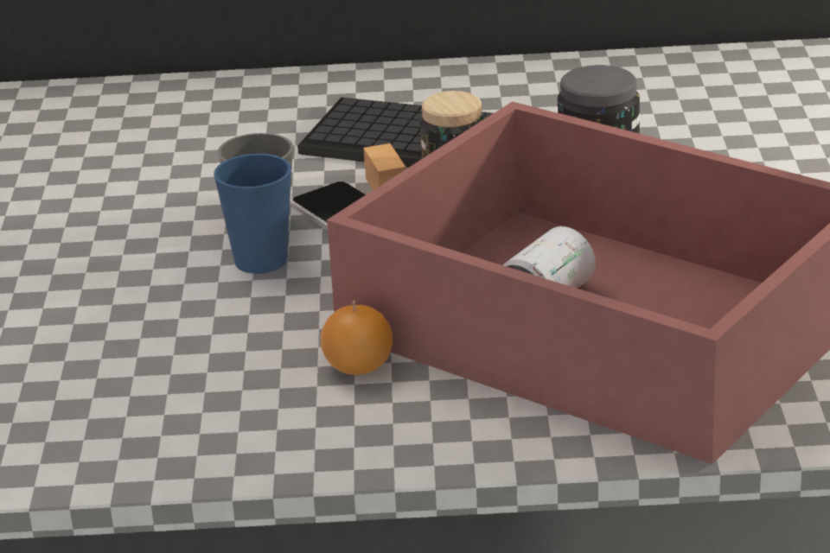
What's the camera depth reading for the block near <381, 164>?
about 2.14 metres
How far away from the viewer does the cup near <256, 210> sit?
about 1.97 metres
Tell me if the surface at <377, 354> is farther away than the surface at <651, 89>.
no
